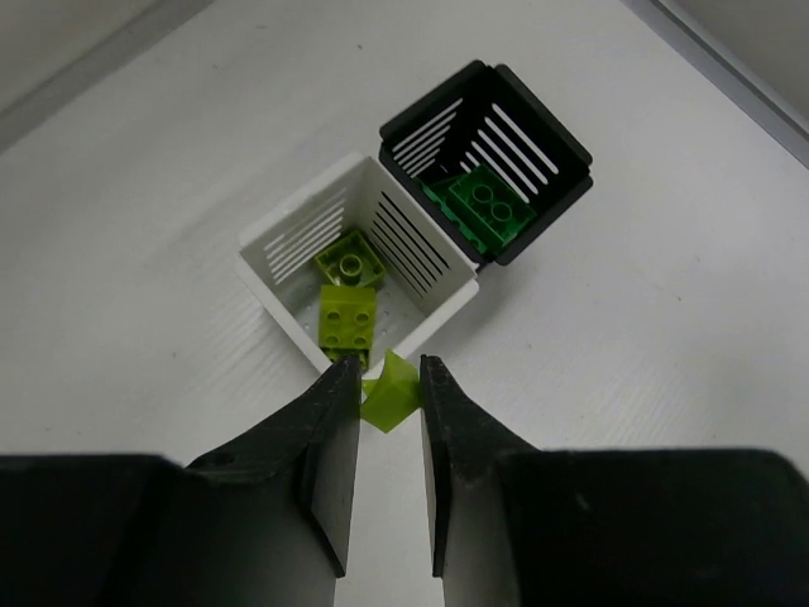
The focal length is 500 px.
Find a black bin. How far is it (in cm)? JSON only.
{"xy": [482, 119], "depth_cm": 27.4}
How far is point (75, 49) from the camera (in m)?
0.325
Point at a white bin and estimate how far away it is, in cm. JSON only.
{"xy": [431, 278], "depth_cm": 26.9}
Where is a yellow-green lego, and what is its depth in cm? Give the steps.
Pixel: (346, 306)
Opposite edges: (320, 317), (374, 319)
Size in pixels = √((374 - 320)² + (319 - 317)²) = 54 px
True size ≈ 3.0 cm
Distance = focal length · true size / size in pixels = 500 · 3.0 / 54 = 27.8 cm
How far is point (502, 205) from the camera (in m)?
0.300
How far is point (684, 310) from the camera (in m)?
0.359
